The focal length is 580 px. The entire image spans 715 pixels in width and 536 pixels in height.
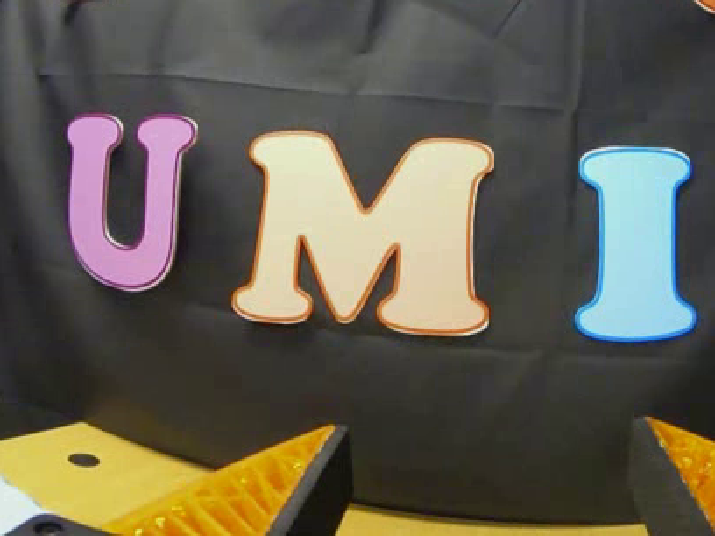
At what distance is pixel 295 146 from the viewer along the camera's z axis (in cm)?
83.7

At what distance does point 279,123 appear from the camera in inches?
33.16

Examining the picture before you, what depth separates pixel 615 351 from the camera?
0.730 metres

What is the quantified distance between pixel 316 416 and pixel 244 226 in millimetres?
340

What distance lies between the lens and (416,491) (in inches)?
31.70

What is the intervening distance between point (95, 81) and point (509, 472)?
3.368ft

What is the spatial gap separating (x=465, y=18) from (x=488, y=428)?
0.722 metres

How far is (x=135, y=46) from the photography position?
913mm

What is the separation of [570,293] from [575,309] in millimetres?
27

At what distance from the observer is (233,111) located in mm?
857

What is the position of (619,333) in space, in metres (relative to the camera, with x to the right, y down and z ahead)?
(0.361, 0.116, 0.728)

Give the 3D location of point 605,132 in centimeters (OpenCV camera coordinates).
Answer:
(36.2, -22.4, 74.4)

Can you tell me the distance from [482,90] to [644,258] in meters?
0.375

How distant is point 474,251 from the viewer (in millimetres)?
789

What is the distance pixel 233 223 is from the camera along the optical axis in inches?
33.68

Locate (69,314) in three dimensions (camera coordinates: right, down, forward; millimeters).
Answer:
(-535, 115, 936)

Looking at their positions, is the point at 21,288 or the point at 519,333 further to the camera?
the point at 21,288

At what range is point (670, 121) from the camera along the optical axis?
71.2 cm

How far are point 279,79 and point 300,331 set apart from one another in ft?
1.458

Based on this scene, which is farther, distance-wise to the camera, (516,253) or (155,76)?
(155,76)

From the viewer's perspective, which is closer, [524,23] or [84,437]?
[524,23]
